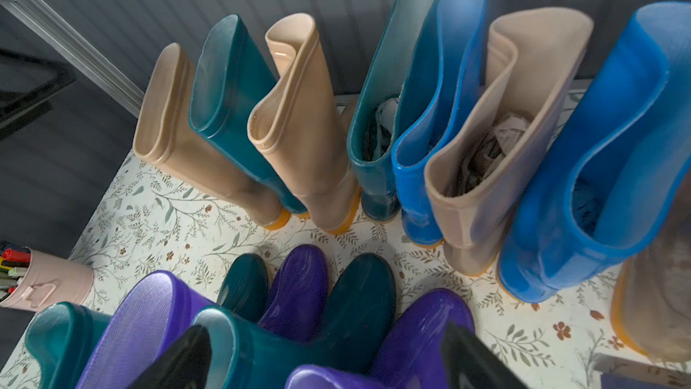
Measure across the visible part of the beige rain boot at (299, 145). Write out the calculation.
Actual size ≈ 25.8 cm
Edge pixels: (268, 30), (323, 229)
Apparent size = √((323 - 268)² + (229 - 30)²) = 206 px
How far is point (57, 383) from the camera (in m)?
0.205
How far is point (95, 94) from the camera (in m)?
0.762
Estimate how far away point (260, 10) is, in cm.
52.7
